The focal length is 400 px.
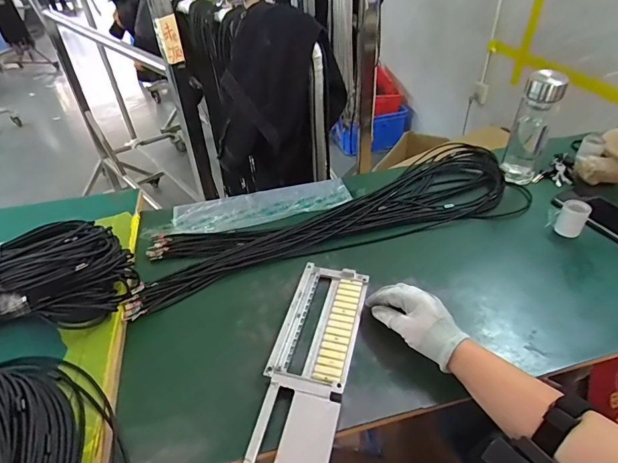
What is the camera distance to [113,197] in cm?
77.6

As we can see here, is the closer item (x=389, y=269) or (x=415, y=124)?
(x=389, y=269)

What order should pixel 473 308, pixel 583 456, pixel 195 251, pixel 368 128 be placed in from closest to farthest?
1. pixel 583 456
2. pixel 473 308
3. pixel 195 251
4. pixel 368 128

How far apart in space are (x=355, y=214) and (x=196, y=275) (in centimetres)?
29.6

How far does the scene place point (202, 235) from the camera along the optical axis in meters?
0.694

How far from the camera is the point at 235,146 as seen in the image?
96.6cm

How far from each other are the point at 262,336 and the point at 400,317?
0.632ft

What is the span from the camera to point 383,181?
2.832 ft

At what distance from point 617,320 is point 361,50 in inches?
37.33

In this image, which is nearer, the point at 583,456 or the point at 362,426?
the point at 583,456

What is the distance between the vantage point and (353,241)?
69.6 cm

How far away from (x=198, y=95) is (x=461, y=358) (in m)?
1.198

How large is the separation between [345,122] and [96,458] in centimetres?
117.4

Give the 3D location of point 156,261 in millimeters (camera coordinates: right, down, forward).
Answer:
(-257, 51, 670)

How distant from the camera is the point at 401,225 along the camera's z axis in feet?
2.402

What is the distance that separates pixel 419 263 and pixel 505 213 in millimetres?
185

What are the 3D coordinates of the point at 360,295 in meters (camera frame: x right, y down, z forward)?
(0.077, 0.095, 0.593)

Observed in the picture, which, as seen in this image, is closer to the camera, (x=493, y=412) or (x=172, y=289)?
(x=493, y=412)

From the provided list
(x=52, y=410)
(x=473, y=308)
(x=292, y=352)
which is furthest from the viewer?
(x=473, y=308)

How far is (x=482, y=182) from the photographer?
0.768 meters

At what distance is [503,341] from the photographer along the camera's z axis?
53.4 centimetres

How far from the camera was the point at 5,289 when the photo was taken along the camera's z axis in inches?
21.55

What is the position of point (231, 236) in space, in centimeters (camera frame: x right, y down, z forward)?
(-13.4, 0.9, 69.0)
